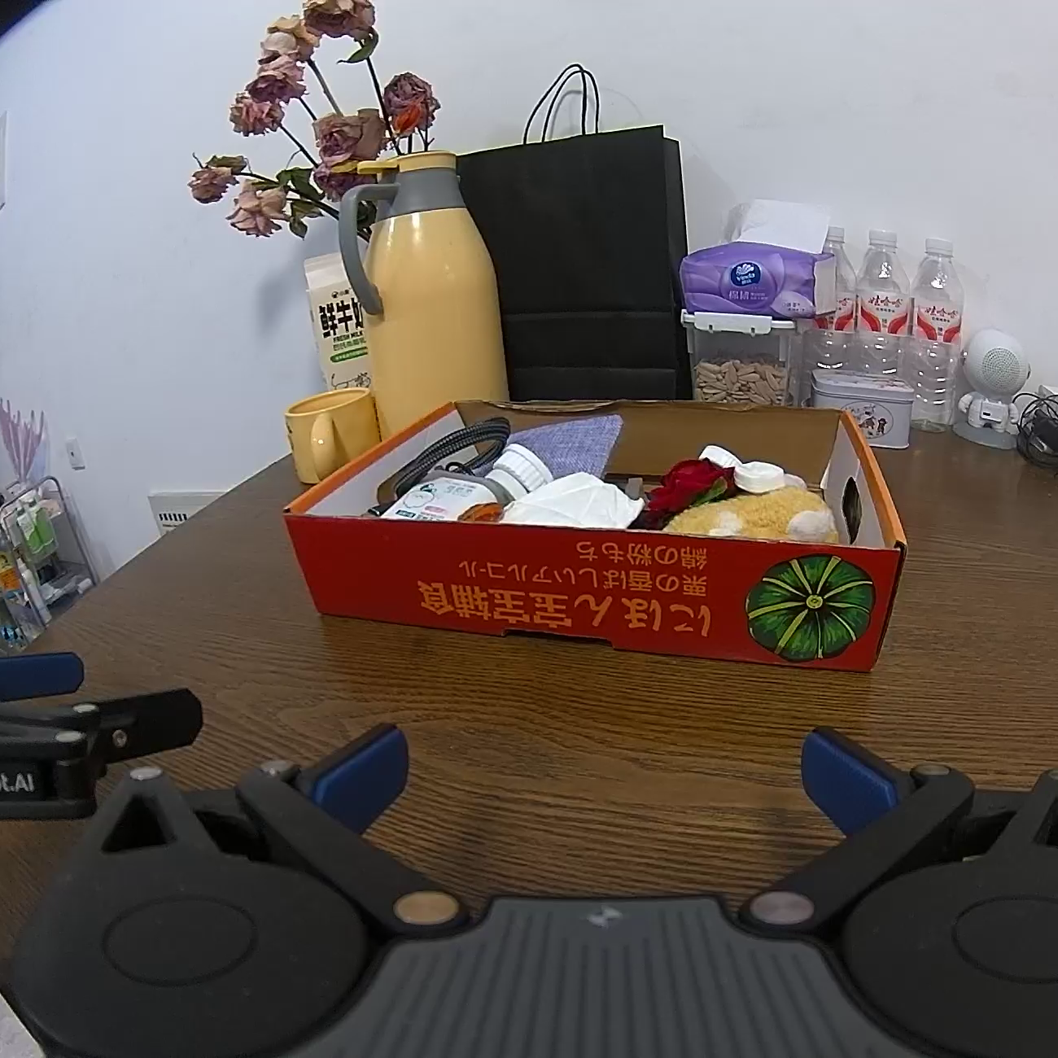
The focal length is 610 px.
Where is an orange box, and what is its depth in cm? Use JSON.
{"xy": [596, 598], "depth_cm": 29.0}
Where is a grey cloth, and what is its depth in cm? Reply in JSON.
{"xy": [576, 435], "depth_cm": 41.1}
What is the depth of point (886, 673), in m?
0.278
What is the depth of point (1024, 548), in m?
0.380
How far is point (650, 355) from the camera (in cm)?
60.0
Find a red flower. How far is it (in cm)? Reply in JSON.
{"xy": [687, 481], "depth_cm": 33.0}
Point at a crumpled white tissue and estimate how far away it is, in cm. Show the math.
Position in the image: (576, 503)
Endpoints: (521, 496), (644, 504)
Apparent size = sqrt((644 - 521)^2 + (504 - 496)^2) = 123 px
Actual size ≈ 7.2 cm
Distance from the camera = focal length * actual size / apparent size = 610 * 7.2 / 123 = 35.7 cm
